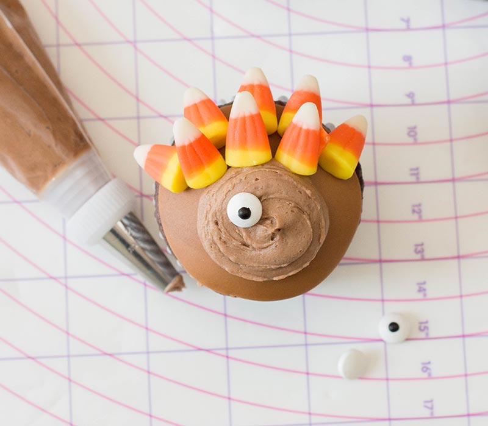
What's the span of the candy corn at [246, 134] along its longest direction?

2.2 cm

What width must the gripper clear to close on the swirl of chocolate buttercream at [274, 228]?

3.9 cm

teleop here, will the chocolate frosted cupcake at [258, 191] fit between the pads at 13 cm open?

Yes

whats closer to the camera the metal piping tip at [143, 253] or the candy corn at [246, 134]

The candy corn

